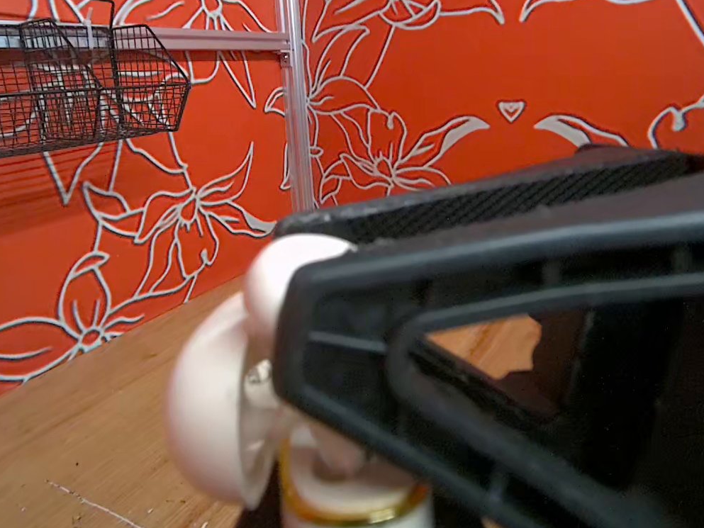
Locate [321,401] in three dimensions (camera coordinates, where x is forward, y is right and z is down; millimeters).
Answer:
(58, -3, 14)

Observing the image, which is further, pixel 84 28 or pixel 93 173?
pixel 93 173

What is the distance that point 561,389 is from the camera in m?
0.093

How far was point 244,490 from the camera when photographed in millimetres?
71

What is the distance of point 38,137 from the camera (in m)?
0.584

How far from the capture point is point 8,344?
62.3cm

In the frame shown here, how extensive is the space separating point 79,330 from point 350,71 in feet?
1.991

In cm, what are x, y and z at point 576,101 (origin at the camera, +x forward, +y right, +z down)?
(68.5, 33.5, -22.9)

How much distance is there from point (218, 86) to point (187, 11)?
0.127 meters

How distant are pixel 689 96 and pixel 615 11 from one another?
5.69 inches

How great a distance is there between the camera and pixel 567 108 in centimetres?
69.5

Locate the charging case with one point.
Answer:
(214, 415)

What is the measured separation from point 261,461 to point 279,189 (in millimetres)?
939

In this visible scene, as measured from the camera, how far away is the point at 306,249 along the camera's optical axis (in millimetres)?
63

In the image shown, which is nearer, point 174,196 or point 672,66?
point 672,66

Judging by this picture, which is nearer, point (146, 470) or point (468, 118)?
point (146, 470)

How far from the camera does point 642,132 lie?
2.142 feet

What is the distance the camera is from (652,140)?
0.649 meters
